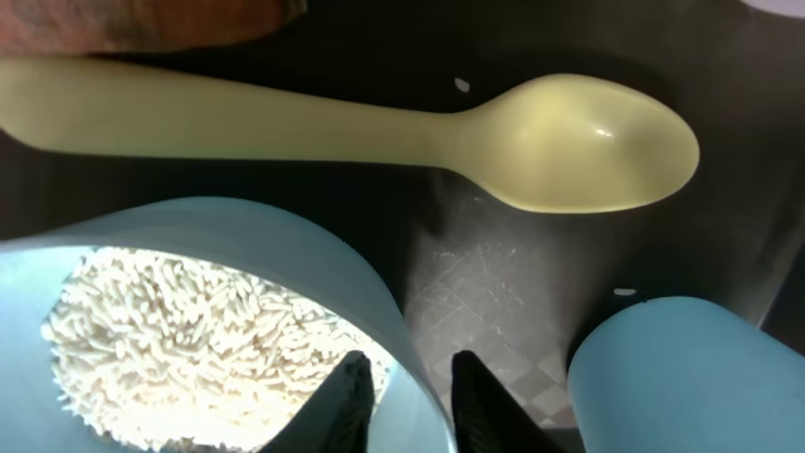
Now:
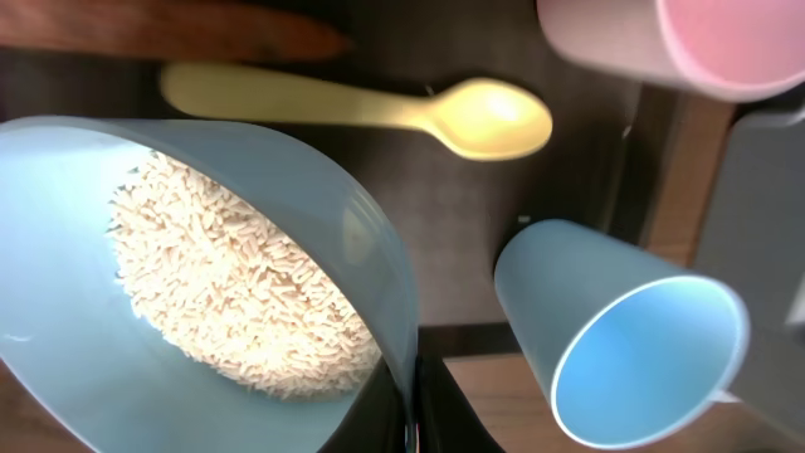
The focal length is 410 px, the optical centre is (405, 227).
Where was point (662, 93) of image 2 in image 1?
out of view
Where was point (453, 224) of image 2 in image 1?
[501, 306]
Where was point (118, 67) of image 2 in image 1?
out of view
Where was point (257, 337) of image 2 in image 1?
out of view
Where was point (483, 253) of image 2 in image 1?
[550, 346]
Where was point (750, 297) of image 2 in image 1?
out of view
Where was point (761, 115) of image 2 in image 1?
out of view
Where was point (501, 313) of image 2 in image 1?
[573, 421]
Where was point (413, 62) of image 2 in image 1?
[428, 39]
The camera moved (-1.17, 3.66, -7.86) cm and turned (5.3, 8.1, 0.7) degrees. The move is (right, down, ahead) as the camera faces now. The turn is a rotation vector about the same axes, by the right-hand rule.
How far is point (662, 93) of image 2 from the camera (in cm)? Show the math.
Match in image 1: out of view, so can't triangulate
Depth ≈ 19.7 cm
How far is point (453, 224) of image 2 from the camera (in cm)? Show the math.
Match in image 1: (501, 306)
Lens distortion: small
Corrected for the turn = (501, 306) rotated by (-5.3, -8.1, -0.7) degrees = (444, 343)
Shift in y = 343 − 224 = 119 px
Pixels from centre = 343 − 227 = 116 px
Depth = (focal length × move down − pixels from centre × move ahead) ÷ shift = (410 × 3.66 − 116 × (-7.86)) ÷ 119 = (1500.6 − (-911.76)) ÷ 119 = 2412.36 ÷ 119 = 20.3 cm
